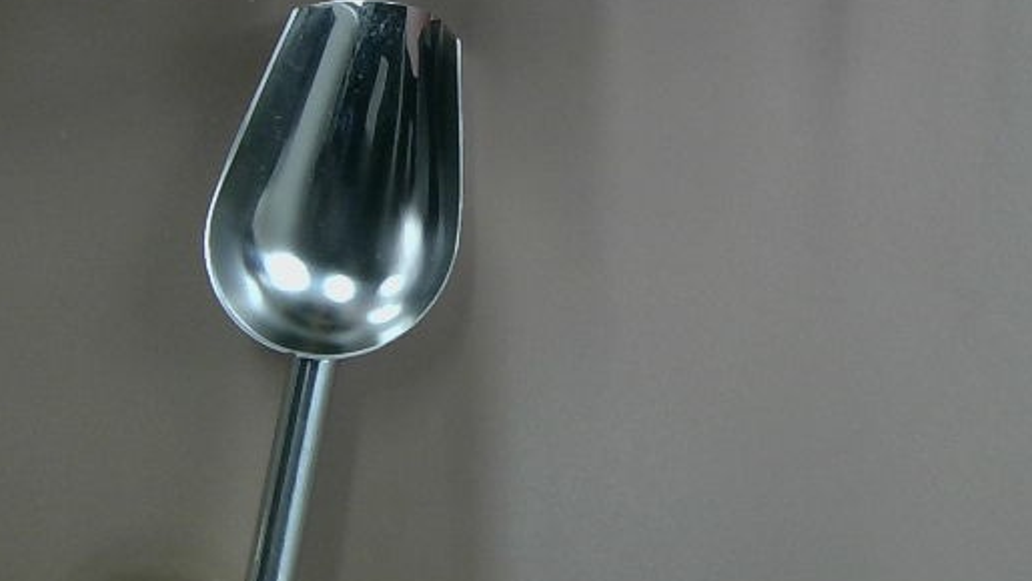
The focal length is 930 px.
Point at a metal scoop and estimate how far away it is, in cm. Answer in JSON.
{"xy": [331, 233], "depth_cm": 36.4}
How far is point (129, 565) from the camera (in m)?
0.41
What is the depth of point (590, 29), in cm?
39.7
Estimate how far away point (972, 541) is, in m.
0.41
